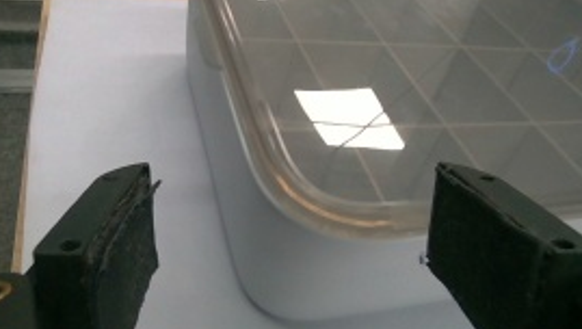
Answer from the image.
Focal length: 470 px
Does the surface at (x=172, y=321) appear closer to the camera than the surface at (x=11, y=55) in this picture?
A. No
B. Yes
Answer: B.
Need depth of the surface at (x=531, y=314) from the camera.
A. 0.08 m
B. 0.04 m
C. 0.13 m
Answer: A.
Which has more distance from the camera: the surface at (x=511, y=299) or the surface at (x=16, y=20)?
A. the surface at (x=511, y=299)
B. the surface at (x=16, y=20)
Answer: B.
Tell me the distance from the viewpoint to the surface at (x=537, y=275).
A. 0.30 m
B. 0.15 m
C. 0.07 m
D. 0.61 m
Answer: C.
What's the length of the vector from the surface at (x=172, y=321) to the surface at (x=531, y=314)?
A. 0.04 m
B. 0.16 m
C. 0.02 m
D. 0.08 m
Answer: B.
